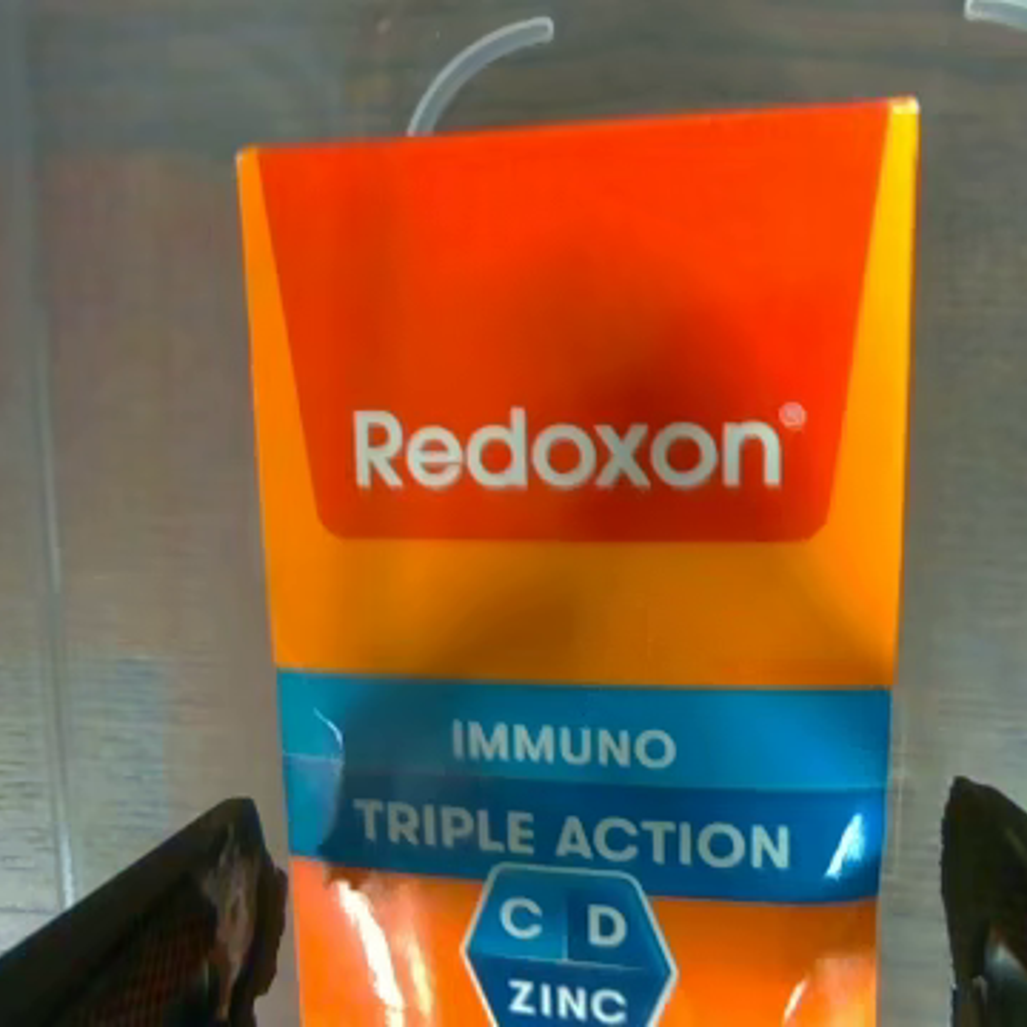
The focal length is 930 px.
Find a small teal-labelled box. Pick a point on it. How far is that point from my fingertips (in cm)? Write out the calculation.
Where the fingertips would meet: pixel (563, 850), depth ≈ 9.5 cm
Small teal-labelled box: pixel (569, 965), depth ≈ 9.7 cm
Ahead = object depth - fingertip depth = 9.7 - 9.5 = 0.2 cm
Right of the fingertips ≈ 0.1 cm
Down from the fingertips ≈ 1.3 cm
Distance = √(ahead² + right² + down²) = √(0.2² + 0.1² + 1.3²) = 1.3 cm
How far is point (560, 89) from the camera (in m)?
0.134
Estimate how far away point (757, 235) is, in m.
0.087
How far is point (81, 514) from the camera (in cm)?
15.5
